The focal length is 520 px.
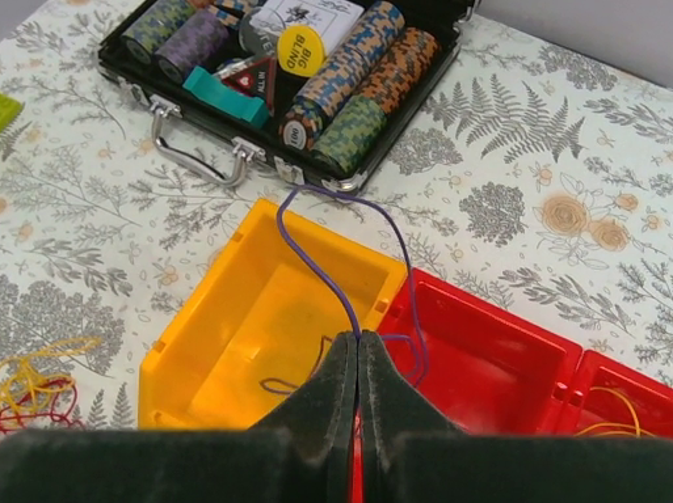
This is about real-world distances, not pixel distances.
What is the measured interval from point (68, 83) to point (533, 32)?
18.85 inches

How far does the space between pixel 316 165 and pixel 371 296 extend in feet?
0.392

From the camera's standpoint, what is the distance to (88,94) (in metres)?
0.537

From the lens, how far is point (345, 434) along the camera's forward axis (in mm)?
76

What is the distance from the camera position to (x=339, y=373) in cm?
10.5

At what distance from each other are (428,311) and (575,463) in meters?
0.333

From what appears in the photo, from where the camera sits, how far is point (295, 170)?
43.9cm

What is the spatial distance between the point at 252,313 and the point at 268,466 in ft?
1.275

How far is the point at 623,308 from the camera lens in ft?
1.295

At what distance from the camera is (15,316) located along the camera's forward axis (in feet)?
1.429

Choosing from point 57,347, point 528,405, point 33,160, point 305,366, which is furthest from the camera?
point 33,160

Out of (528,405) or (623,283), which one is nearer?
(528,405)

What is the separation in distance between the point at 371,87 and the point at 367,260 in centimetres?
18.2

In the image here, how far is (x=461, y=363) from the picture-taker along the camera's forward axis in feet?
1.260

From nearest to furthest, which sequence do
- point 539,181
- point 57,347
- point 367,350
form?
point 367,350, point 57,347, point 539,181

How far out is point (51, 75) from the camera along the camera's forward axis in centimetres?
55.2

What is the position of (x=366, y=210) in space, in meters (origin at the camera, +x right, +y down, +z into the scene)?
(0.027, -0.036, 0.452)

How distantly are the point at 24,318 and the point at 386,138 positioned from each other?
0.337m

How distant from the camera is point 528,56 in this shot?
1.689 ft

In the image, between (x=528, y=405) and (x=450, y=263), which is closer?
(x=528, y=405)

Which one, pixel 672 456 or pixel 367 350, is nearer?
pixel 672 456

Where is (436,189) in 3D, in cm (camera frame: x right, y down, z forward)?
(8.9, -5.5, 45.6)

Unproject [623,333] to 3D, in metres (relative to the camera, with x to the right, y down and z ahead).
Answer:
(0.224, 0.064, 0.386)
